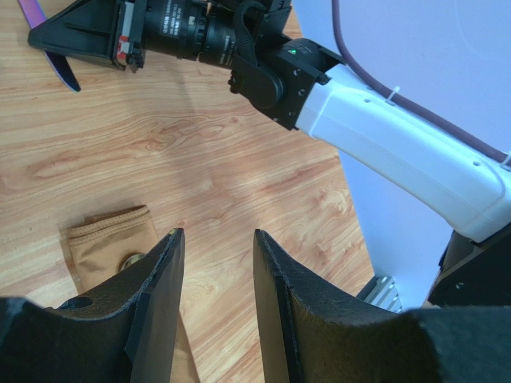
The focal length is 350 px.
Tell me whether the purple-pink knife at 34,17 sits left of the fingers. Yes.
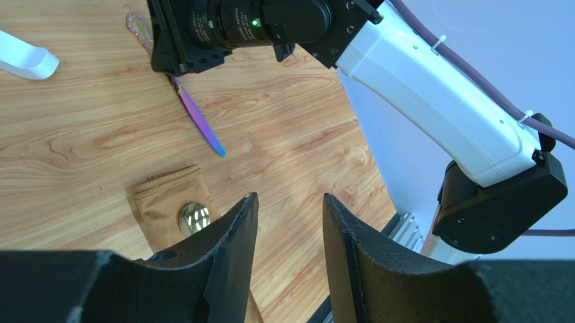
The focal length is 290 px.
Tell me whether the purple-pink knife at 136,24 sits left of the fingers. Yes.
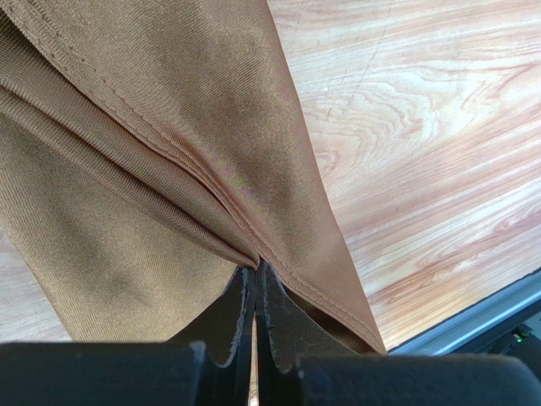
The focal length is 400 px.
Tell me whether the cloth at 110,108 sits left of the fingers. Yes.
